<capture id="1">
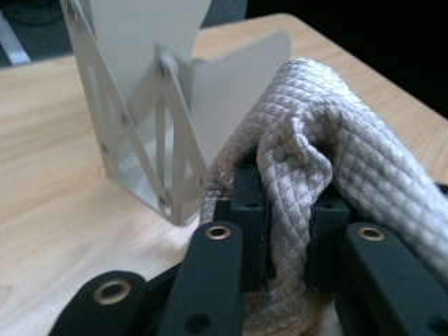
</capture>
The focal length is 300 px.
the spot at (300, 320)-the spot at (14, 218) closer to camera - the spot at (300, 320)
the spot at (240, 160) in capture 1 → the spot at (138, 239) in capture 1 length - 0.16 m
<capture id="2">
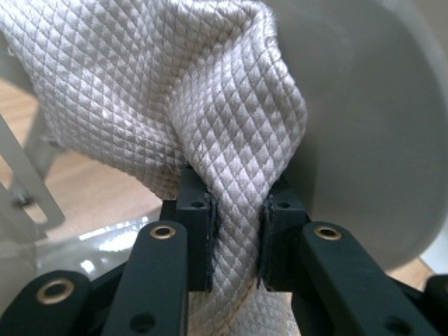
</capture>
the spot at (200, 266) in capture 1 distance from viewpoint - 0.06 m
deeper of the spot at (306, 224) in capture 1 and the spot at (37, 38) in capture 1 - the spot at (37, 38) in capture 1
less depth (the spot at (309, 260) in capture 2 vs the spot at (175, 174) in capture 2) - the spot at (309, 260) in capture 2
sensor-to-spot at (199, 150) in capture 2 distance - 0.09 m
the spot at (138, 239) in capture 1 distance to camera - 0.24 m
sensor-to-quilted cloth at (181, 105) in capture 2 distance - 0.09 m
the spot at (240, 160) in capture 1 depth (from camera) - 0.11 m
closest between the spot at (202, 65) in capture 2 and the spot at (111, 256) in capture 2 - the spot at (202, 65) in capture 2
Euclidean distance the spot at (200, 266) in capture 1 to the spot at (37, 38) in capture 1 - 1.70 m
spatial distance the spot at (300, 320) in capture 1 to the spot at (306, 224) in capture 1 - 0.03 m
